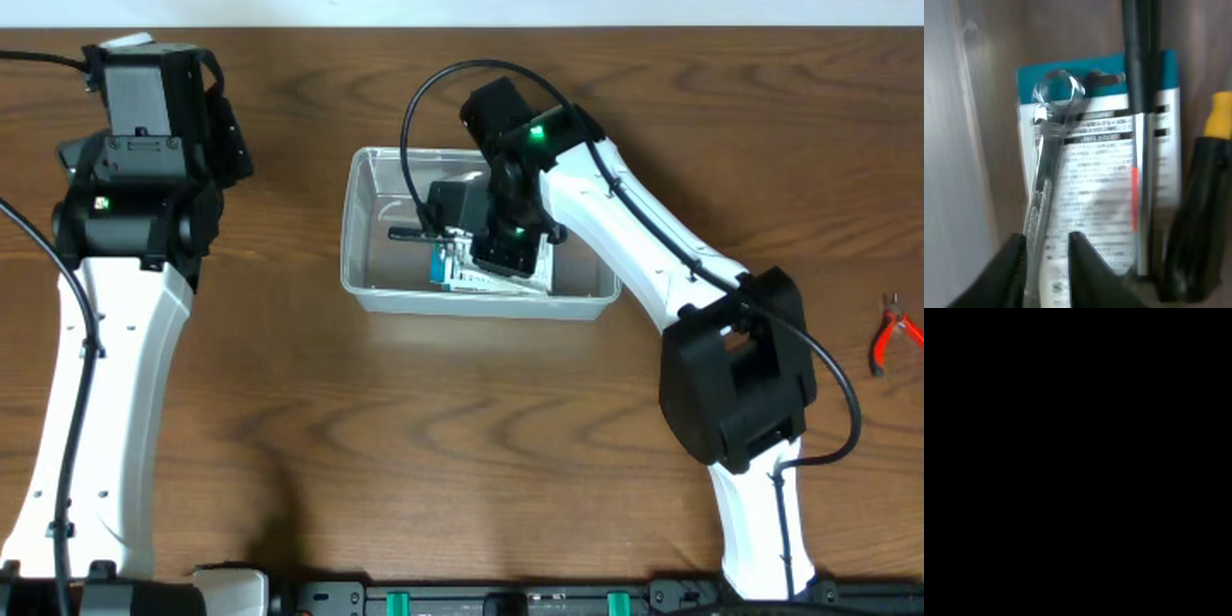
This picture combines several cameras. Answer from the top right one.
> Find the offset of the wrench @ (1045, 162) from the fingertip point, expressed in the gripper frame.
About 1 millimeter right, 9 millimeters up and 52 millimeters forward.
